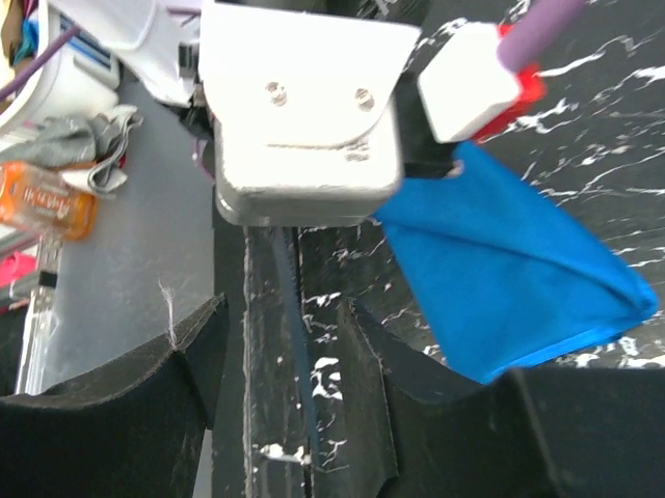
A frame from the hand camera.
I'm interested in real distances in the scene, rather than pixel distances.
[INFO] point-to-point distance the point at (x=461, y=89)–the point at (x=363, y=105): 21 mm.
[INFO] estimated depth of the point at (x=77, y=169): 690 mm.
[INFO] the point at (x=363, y=105) depth: 101 mm.
[INFO] the point at (x=486, y=44) depth estimate: 90 mm.
[INFO] range offset the point at (x=65, y=52) behind the point at (x=594, y=127): 303 mm.
[INFO] the point at (x=461, y=89) camera distance: 95 mm.
